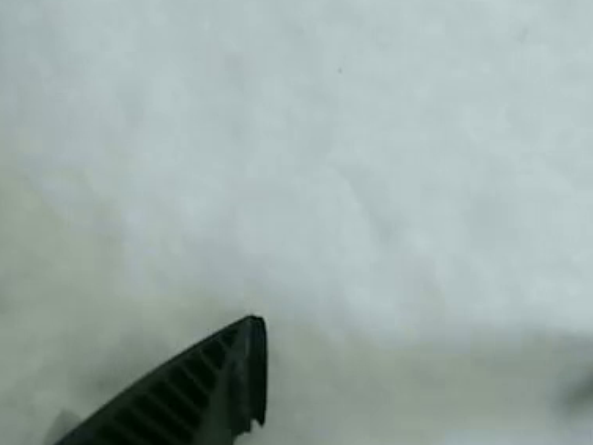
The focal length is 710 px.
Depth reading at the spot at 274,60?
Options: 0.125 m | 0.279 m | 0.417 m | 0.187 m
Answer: 0.125 m
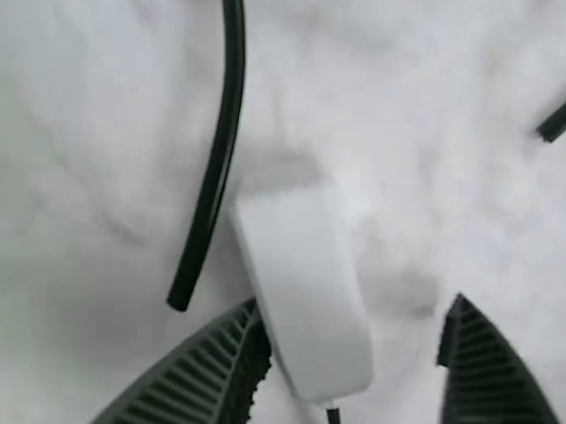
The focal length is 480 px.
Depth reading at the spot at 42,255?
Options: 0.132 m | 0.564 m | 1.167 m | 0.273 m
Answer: 0.132 m
